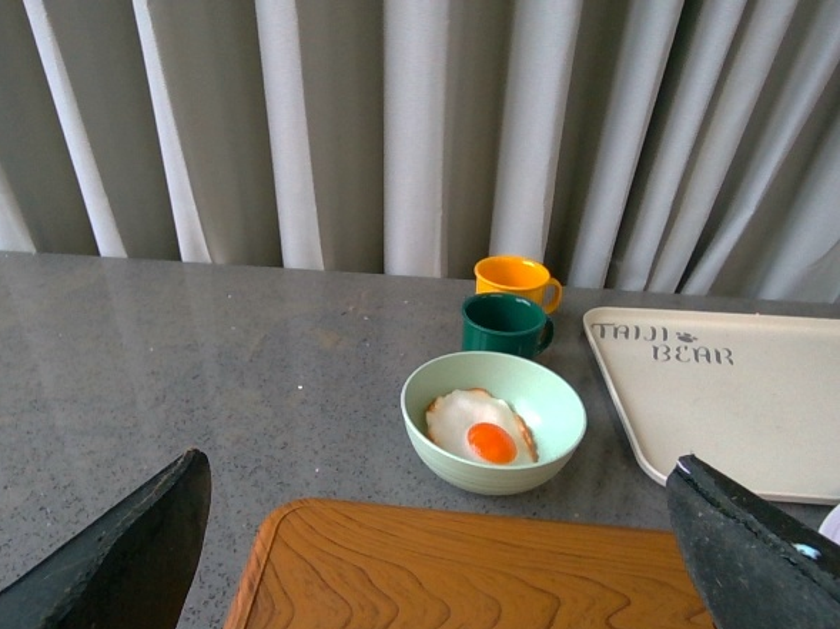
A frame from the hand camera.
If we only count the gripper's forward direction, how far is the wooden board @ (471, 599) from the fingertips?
I'd say 0.128m.

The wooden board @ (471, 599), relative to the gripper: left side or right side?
Right, as far as I can tell.

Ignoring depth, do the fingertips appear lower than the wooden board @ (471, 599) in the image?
No.

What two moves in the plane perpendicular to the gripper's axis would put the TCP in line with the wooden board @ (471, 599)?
Move 0.041m right and 0.210m down.

